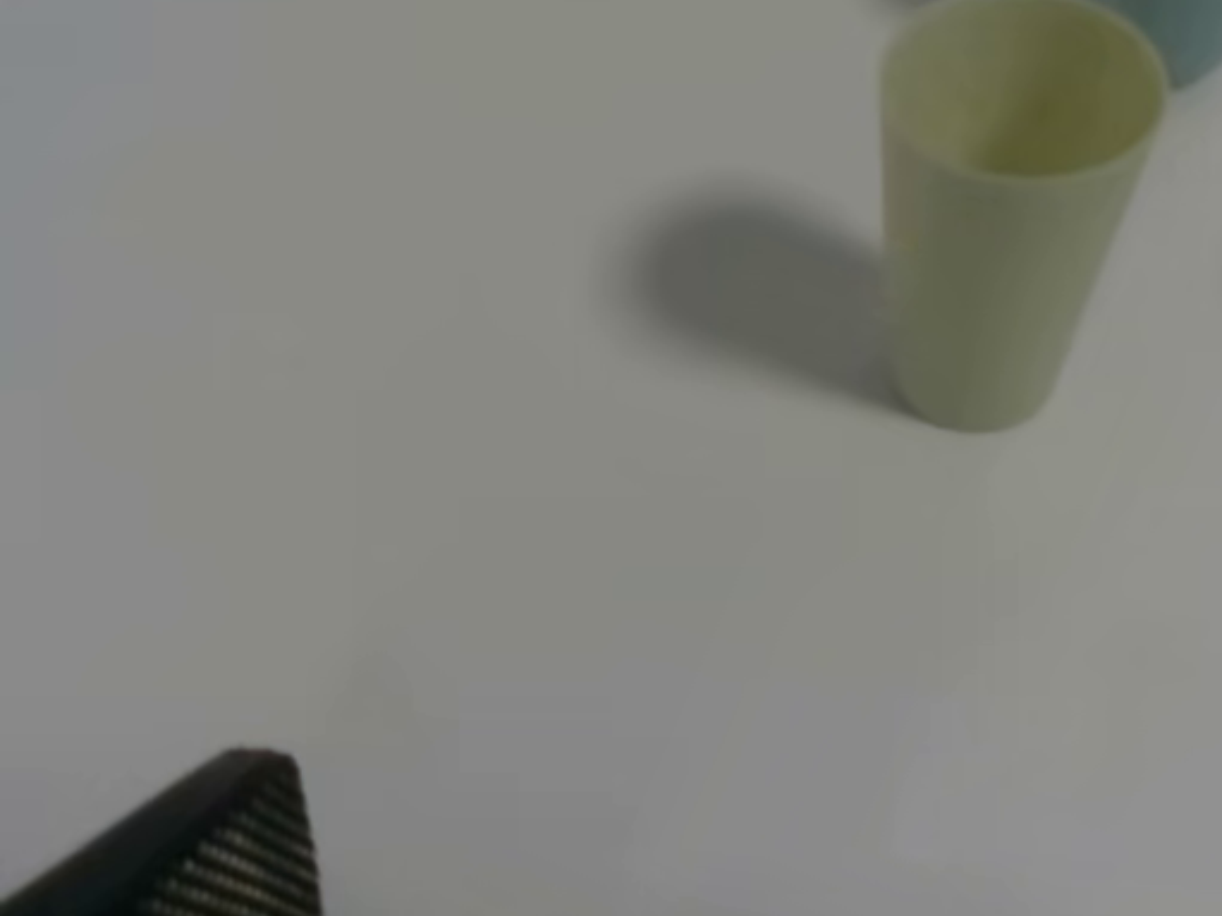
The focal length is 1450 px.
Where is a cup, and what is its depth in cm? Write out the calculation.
Position in the image: (1022, 96)
Opposite edges: (886, 210), (1125, 210)
Size in pixels = 1125 − 886 = 239 px
True size ≈ 5.1 cm
Distance from the camera = focal length × true size ÷ size in pixels = 1450 × 5.1 ÷ 239 = 30.9 cm
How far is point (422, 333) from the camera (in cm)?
39.2
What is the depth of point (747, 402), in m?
0.38
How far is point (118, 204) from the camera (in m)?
0.42
